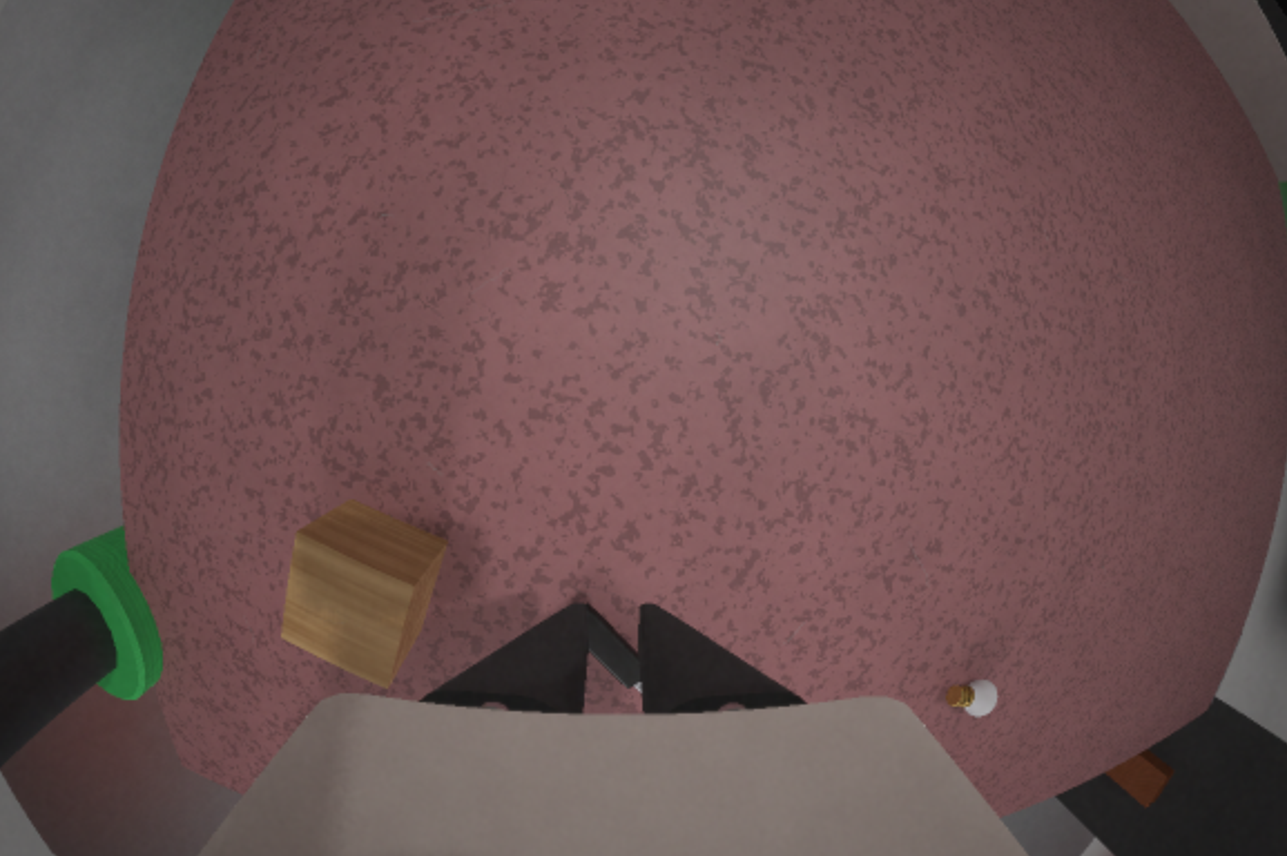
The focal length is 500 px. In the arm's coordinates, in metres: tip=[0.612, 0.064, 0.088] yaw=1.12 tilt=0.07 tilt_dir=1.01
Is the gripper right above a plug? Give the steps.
Plug: pixel (614, 652)
Spot straight below the gripper: (603, 555)
Gap right in the picture ≈ 0.004 m
Gap up in the picture ≈ -0.037 m
Picture right, in the arm's axes = (cos(yaw), sin(yaw)) = (cos(1.12), sin(1.12)) = (0.436, 0.900)
Picture up, in the arm's axes = (-sin(yaw), cos(yaw)) = (-0.900, 0.436)
Move = gap right × picture right + gap up × picture up = 0.004 × (0.436, 0.900) + (-0.037) × (-0.900, 0.436) = (0.035, -0.013) m
Target = tip + move = (0.612, 0.064) + (0.035, -0.013) = (0.647, 0.051) m
Length of the move = √(0.035² + (-0.013)²) = 0.037 m
Lined up (within 0.02 m)? 0.037 ≥ 0.02, so no
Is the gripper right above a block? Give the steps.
Block: pixel (360, 589)
Spot straight below the gripper: (603, 555)
Gap right in the picture ≈ -0.075 m
Gap up in the picture ≈ 0.004 m
Picture right, in the arm's axes = (cos(yaw), sin(yaw)) = (cos(1.12), sin(1.12)) = (0.436, 0.900)
Picture up, in the arm's axes = (-sin(yaw), cos(yaw)) = (-0.900, 0.436)
Move = gap right × picture right + gap up × picture up = -0.075 × (0.436, 0.900) + 0.004 × (-0.900, 0.436) = (-0.036, -0.066) m
Target = tip + move = (0.612, 0.064) + (-0.036, -0.066) = (0.576, -0.002) m
Length of the move = √((-0.036)² + (-0.066)²) = 0.075 m
Lined up (within 0.02 m)? 0.075 ≥ 0.02, so no
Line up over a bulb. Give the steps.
Bulb: pixel (973, 696)
Spot straight below the gripper: (603, 555)
Gap right in the picture ≈ 0.190 m
Gap up in the picture ≈ -0.088 m
Picture right, in the arm's axes = (cos(yaw), sin(yaw)) = (cos(1.12), sin(1.12)) = (0.436, 0.900)
Picture up, in the arm's axes = (-sin(yaw), cos(yaw)) = (-0.900, 0.436)
Move = gap right × picture right + gap up × picture up = 0.190 × (0.436, 0.900) + (-0.088) × (-0.900, 0.436) = (0.162, 0.133) m
Target = tip + move = (0.612, 0.064) + (0.162, 0.133) = (0.774, 0.197) m
Length of the move = √(0.162² + 0.133²) = 0.210 m
Lined up to begin with (within 0.02 m)? 0.210 ≥ 0.02, so no
